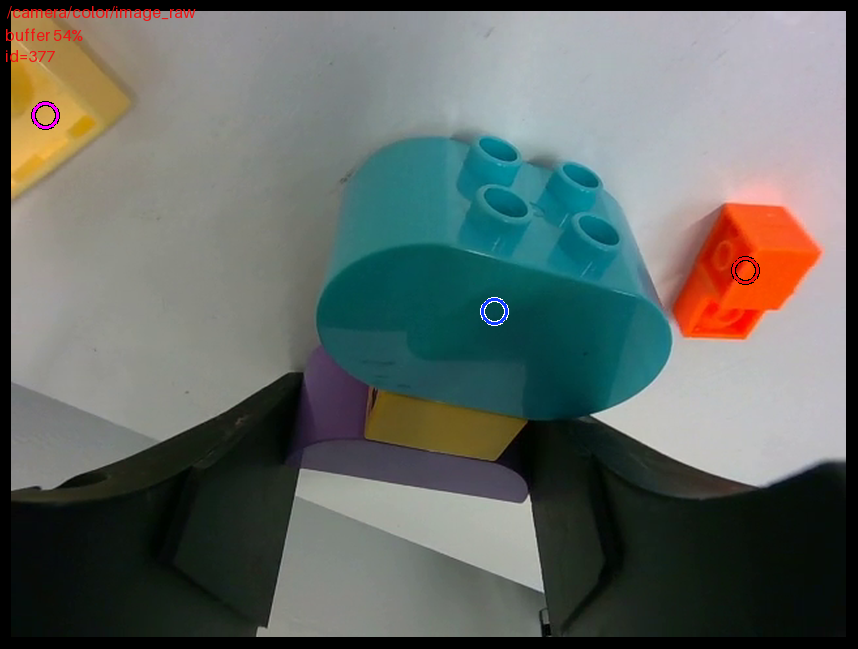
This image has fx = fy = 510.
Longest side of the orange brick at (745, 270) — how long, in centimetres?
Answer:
Roughly 3.3 cm.
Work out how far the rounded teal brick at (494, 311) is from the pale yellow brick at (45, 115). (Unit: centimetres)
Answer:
They're about 8.5 cm apart.
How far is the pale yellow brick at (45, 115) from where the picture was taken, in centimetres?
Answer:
It's about 8.8 cm away.
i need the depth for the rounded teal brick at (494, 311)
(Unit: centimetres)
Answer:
Roughly 8.4 cm from the viewpoint.
